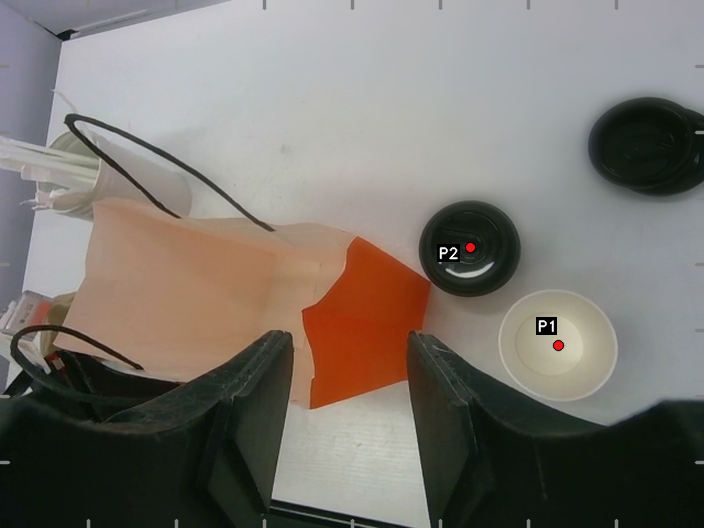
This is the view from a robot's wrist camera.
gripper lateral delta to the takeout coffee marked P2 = right by 4.3in
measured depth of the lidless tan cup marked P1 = 16.4in
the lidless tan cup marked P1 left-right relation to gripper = right
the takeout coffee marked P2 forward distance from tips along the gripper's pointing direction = 6.8in
